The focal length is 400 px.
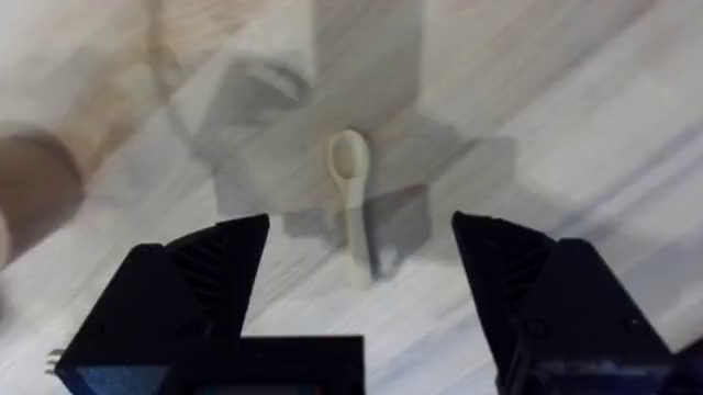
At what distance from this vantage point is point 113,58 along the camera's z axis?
0.211 m

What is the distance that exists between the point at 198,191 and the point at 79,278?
0.331 ft

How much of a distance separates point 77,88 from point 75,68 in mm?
10

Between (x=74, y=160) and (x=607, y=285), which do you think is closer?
(x=607, y=285)

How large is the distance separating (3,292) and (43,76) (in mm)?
147

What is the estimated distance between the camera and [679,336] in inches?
12.23

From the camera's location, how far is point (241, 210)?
24.8 centimetres

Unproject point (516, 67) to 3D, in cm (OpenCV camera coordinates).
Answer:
(9.2, -7.1, 22.9)

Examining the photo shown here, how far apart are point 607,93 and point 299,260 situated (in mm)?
216

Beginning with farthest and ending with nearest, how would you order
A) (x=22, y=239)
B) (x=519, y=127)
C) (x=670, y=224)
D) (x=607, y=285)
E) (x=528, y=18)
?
(x=670, y=224) → (x=519, y=127) → (x=528, y=18) → (x=22, y=239) → (x=607, y=285)

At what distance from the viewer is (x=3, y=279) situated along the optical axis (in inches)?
9.99

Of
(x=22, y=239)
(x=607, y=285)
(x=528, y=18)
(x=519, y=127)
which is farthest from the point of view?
(x=519, y=127)

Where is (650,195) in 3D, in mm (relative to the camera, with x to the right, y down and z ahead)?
(195, 3, 265)

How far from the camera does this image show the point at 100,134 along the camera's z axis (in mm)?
225

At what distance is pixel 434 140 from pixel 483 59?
53mm

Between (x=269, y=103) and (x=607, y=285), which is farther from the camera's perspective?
(x=269, y=103)

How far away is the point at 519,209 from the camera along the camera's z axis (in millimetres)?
262

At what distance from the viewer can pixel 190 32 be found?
21.0 cm

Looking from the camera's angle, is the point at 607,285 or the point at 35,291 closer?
the point at 607,285

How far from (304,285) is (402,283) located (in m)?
0.067

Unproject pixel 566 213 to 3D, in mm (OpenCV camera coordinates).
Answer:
(139, 14, 266)

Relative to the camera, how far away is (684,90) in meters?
0.242

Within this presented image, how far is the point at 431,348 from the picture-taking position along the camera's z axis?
0.978ft
